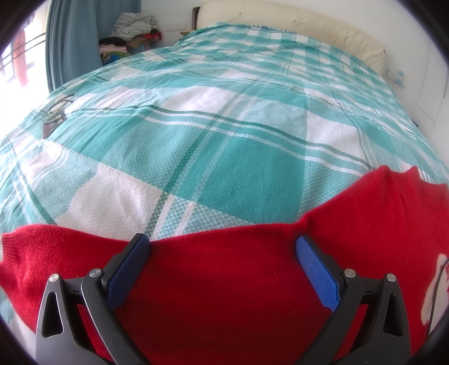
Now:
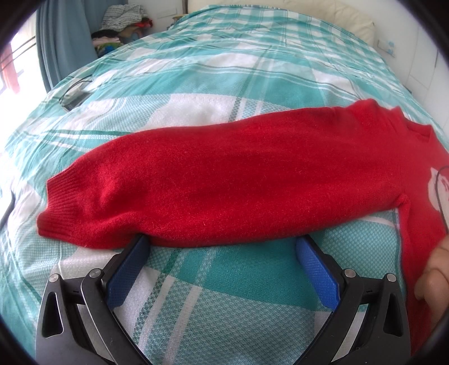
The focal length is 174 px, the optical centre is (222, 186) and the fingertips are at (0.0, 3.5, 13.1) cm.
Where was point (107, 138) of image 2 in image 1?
[36, 214]
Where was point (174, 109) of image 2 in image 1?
[93, 194]
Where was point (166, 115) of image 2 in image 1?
[83, 204]
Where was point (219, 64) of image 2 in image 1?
[178, 106]
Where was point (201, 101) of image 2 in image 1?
[123, 185]
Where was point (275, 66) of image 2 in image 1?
[251, 111]
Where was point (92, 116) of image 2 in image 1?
[42, 164]
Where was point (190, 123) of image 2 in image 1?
[103, 227]
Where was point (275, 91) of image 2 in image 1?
[226, 172]
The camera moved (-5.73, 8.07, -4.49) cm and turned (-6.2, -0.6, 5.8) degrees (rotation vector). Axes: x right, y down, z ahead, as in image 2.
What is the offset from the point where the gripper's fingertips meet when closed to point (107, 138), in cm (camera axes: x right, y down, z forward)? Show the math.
Same point in image 1: (36, 214)
Lens distortion: too large to triangulate
Depth ≈ 14.3 cm
Right of the camera ≈ -11.7 cm
Down from the camera ≈ -4.9 cm
Offset = (right, down, depth) - fingertips = (-11.7, -4.9, 14.3) - (0.0, 3.5, 13.1) = (-11.7, -8.4, 1.2) cm
Between the fingers? no
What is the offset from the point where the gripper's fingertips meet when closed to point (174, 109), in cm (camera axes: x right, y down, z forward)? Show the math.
Same point in image 1: (93, 194)
Lens distortion: too large to triangulate
Depth ≈ 15.8 cm
Right of the camera ≈ -4.8 cm
Down from the camera ≈ -7.7 cm
Offset = (right, down, depth) - fingertips = (-4.8, -7.7, 15.8) - (0.0, 3.5, 13.1) = (-4.8, -11.2, 2.7) cm
Between the fingers? no
